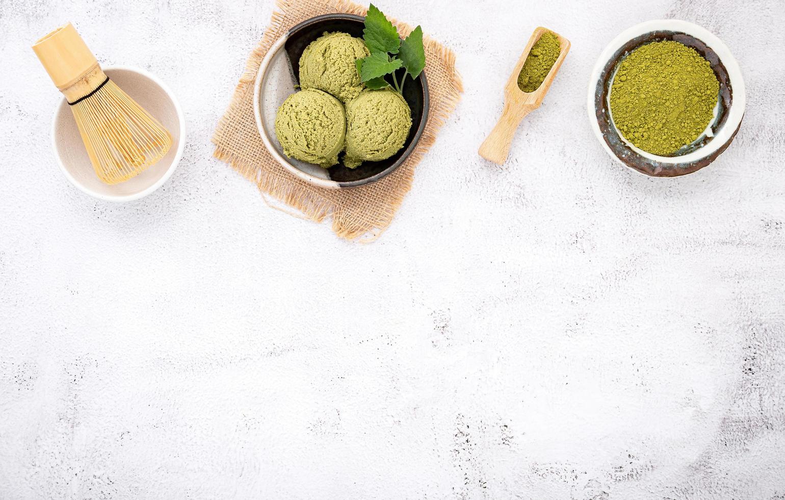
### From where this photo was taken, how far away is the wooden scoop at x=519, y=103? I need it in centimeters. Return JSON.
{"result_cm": 40.3}

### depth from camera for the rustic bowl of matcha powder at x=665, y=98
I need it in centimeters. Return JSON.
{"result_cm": 38.8}

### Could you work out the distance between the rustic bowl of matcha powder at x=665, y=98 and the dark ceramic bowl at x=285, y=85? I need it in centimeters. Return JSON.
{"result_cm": 25.5}

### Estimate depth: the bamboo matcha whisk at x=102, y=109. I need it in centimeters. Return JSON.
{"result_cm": 37.9}

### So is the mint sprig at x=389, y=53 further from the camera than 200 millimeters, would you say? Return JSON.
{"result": true}

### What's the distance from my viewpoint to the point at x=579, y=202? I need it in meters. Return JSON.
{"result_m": 0.425}

